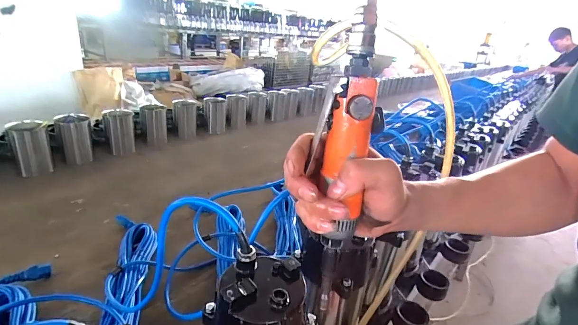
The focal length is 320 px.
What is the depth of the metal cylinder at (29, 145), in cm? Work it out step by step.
Edge pixels: (25, 120), (33, 176)
Actual span: about 16.0 cm
Apparent span = sqrt((33 - 25)^2 + (176 - 120)^2) = 57 px
Depth = focal length * actual span / apparent span = 320 * 16.0 / 57 = 89.8 cm
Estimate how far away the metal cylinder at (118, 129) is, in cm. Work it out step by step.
Edge pixels: (118, 108), (118, 156)
Actual span: about 15.6 cm
Apparent span = 156 - 108 = 48 px
Depth = focal length * actual span / apparent span = 320 * 15.6 / 48 = 104.0 cm
